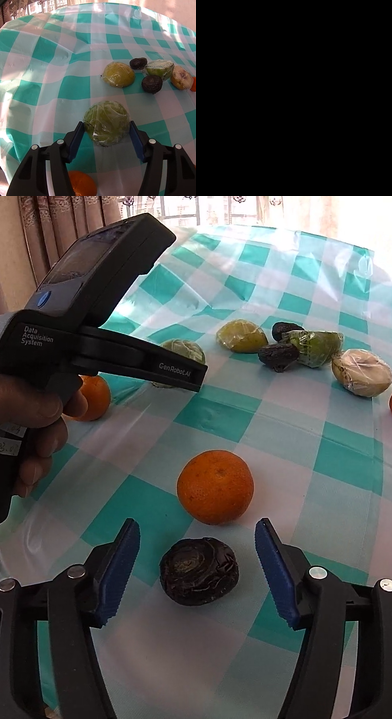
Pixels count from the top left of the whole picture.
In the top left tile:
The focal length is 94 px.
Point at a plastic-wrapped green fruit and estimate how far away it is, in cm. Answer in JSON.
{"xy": [106, 124], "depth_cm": 9.6}
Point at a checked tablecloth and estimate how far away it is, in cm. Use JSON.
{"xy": [46, 76], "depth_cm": 17.7}
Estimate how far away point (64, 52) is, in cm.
20.8
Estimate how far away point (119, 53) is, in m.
0.237
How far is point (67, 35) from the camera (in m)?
0.211
